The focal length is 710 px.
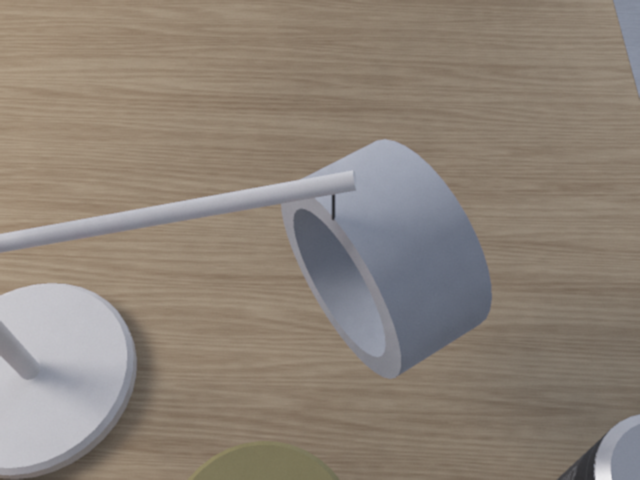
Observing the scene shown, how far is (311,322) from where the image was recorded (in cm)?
43.6

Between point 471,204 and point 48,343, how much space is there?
284mm

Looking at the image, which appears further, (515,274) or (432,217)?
(515,274)

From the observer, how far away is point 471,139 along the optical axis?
1.684ft

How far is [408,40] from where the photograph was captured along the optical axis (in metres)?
0.570

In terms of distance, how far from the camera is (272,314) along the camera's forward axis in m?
0.439

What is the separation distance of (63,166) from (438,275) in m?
0.326

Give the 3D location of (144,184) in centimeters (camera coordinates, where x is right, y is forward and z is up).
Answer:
(-12.3, 49.5, 3.9)

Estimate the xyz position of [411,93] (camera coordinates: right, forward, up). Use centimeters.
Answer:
(7.0, 53.8, 11.1)

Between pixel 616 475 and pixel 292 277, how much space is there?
0.795 ft

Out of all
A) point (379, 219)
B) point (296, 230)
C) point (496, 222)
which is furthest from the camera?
point (496, 222)

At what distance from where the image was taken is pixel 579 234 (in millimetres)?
468

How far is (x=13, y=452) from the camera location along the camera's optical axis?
0.381m

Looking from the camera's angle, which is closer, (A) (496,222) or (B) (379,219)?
(B) (379,219)

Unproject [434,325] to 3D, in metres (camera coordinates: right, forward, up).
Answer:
(0.047, 0.291, -0.035)

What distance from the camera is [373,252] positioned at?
10.89 inches

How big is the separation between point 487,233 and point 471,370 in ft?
0.324

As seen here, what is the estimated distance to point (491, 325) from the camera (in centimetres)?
43.4

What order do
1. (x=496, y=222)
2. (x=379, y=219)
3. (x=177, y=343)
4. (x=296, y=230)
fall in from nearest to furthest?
(x=379, y=219) → (x=296, y=230) → (x=177, y=343) → (x=496, y=222)

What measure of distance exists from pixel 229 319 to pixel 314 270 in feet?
0.334

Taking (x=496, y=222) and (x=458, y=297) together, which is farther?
(x=496, y=222)

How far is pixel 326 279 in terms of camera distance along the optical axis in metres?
0.360
